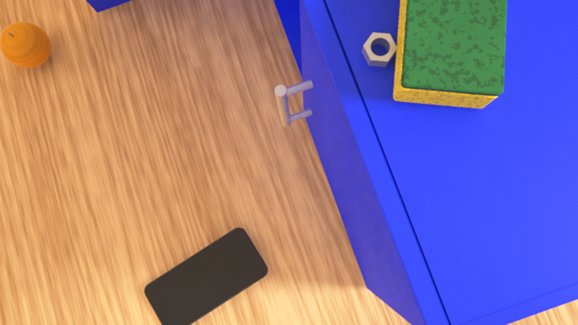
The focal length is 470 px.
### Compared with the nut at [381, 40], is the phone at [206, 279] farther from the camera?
Yes.

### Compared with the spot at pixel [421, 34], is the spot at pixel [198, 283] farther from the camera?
Yes.

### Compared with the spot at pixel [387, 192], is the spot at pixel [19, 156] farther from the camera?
Yes.

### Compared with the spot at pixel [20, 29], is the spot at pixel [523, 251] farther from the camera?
No.

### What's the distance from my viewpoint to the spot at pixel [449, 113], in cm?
30.8

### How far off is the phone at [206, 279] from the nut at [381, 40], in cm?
41.1

